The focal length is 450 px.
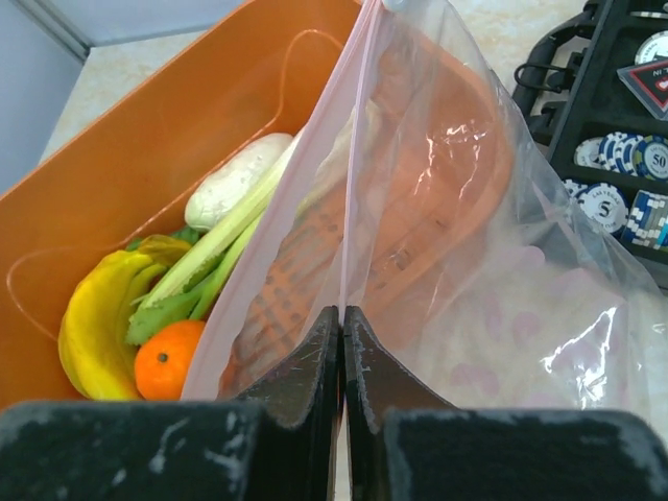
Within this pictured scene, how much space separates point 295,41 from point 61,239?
272 millimetres

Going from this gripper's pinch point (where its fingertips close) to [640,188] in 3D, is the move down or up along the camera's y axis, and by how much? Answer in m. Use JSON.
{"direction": "up", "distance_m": 0.067}

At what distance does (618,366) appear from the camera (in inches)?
12.58

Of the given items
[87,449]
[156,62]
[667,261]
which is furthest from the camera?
[156,62]

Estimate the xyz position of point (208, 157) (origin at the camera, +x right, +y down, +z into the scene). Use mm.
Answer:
(-121, -90, 441)

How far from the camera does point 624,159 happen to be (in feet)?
1.08

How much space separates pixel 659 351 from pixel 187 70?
0.42 meters

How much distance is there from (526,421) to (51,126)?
865 millimetres

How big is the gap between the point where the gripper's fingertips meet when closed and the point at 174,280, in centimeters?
29.8

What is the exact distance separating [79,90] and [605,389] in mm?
779

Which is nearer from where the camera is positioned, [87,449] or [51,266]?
[87,449]

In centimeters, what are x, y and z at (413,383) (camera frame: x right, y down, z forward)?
(1.5, 2.5, 8.5)

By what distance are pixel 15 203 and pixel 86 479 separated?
0.42 meters

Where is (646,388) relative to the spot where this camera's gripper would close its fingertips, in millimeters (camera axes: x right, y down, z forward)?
(221, 78, 160)

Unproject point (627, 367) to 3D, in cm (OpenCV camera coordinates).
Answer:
(21.5, 8.6, 31.7)

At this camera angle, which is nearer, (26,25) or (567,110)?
(567,110)

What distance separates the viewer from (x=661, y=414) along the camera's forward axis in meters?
0.30

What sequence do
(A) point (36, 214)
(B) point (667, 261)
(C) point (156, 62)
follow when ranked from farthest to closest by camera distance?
1. (C) point (156, 62)
2. (A) point (36, 214)
3. (B) point (667, 261)

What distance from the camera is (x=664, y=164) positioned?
324mm

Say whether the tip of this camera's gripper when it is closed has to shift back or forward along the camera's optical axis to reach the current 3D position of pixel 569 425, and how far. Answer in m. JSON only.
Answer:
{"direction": "back", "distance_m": 0.117}

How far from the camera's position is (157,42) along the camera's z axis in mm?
685

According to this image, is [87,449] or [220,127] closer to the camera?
[87,449]

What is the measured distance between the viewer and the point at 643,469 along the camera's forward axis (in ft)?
0.10

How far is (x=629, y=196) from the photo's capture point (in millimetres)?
323

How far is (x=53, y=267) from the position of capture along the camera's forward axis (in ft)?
1.36

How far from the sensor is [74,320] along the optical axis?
382mm

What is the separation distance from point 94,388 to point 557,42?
512 millimetres
